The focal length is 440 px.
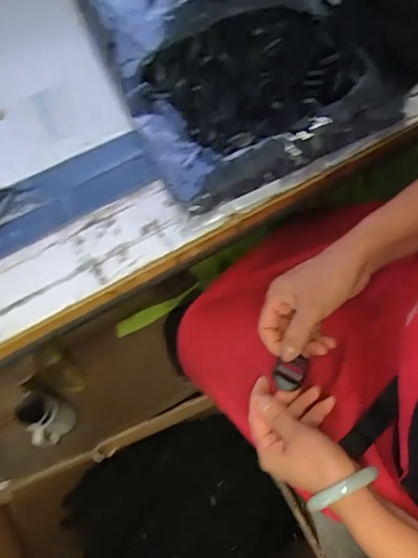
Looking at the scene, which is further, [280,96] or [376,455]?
[280,96]

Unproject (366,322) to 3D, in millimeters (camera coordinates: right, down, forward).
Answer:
(159, 46, 420)

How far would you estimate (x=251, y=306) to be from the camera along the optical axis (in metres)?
0.58

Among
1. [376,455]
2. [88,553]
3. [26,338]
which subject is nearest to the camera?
[376,455]

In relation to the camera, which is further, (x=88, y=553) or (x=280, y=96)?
(x=88, y=553)

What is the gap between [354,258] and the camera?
0.38 metres

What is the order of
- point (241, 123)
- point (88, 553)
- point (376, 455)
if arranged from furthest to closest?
point (88, 553)
point (241, 123)
point (376, 455)

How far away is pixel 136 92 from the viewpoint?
54.5 cm

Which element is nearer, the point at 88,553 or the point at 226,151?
the point at 226,151

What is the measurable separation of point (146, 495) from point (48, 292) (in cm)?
55.2

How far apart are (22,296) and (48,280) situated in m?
0.04

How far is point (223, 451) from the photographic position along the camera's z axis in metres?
0.89

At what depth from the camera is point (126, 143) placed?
0.56m

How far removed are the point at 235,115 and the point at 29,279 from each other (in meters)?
0.29

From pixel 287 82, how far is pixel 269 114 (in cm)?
4.0

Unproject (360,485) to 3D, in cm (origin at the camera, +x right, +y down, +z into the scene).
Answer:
(12.5, 17.2, 32.0)

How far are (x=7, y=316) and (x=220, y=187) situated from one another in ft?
0.87

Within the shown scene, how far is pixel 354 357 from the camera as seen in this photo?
41.7 centimetres

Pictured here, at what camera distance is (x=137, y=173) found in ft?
1.78

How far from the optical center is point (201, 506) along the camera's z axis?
857mm

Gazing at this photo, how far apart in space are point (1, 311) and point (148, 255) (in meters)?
0.17

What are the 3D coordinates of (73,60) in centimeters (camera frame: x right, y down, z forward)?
(-15.5, -24.8, 63.7)

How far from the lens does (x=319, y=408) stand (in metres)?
0.41
